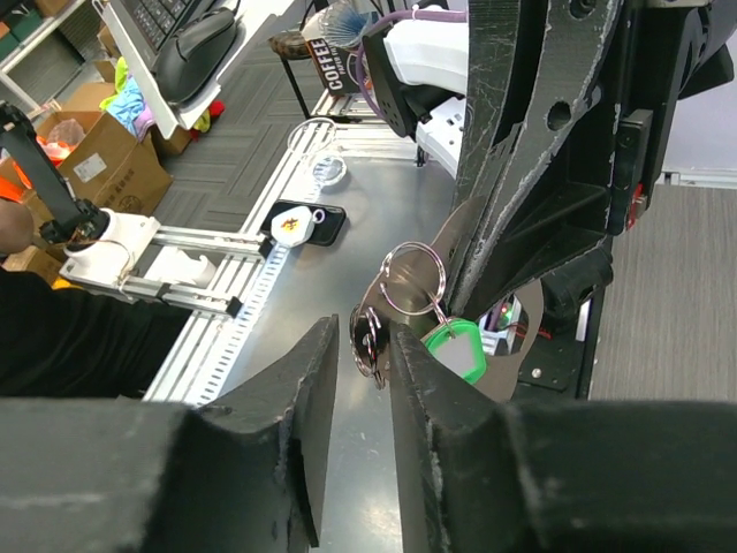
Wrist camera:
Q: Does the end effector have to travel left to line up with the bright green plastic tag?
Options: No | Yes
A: No
